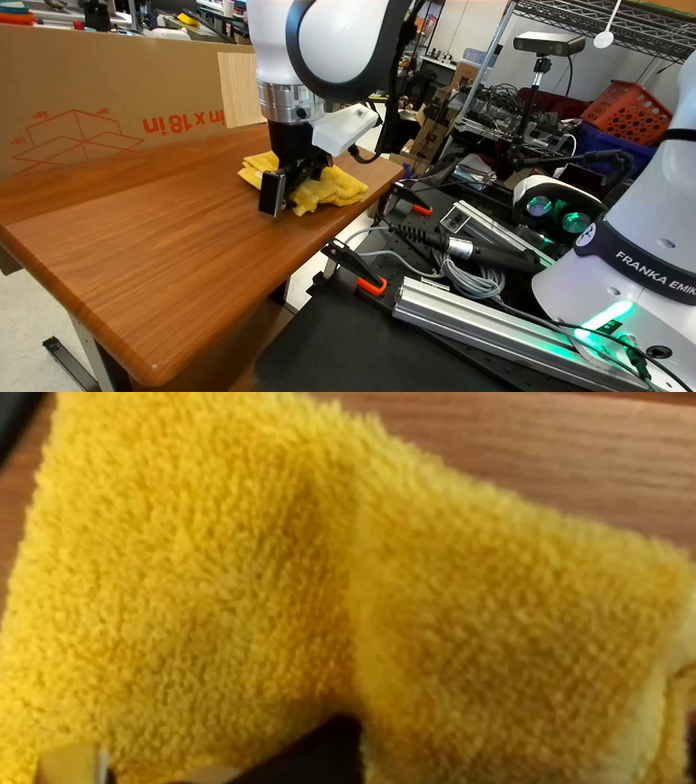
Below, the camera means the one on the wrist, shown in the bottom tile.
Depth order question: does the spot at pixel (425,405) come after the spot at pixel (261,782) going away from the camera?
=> Yes.
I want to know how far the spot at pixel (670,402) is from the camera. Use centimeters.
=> Around 11.9 centimetres.
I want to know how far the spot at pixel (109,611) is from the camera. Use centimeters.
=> Around 11.9 centimetres.
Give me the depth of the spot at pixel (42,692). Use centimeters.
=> Around 12.2 centimetres.
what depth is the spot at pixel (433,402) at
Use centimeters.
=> Around 12.6 centimetres.
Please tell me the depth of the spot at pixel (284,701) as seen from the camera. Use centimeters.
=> Around 12.5 centimetres.
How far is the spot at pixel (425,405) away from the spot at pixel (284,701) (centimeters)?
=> Around 7.0 centimetres.
